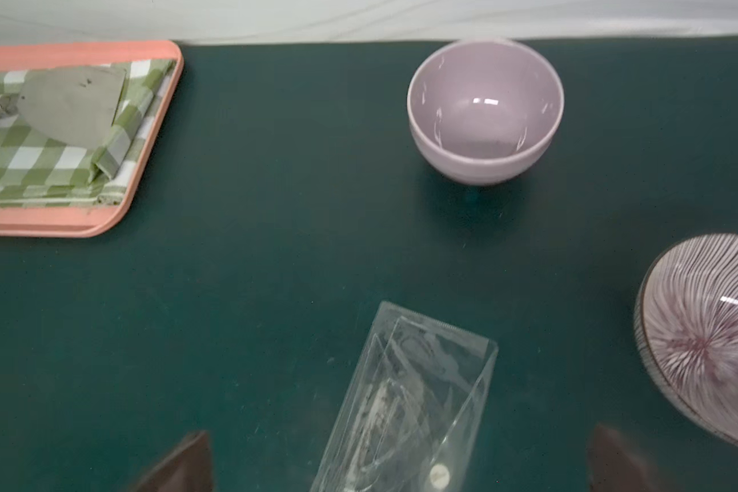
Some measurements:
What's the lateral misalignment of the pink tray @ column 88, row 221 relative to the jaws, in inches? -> 11.2 in left.
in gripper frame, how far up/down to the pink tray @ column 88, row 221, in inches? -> 2.4 in down.
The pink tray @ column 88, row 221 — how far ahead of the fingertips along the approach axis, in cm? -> About 25.5 cm.
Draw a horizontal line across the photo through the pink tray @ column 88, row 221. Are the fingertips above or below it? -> Below.
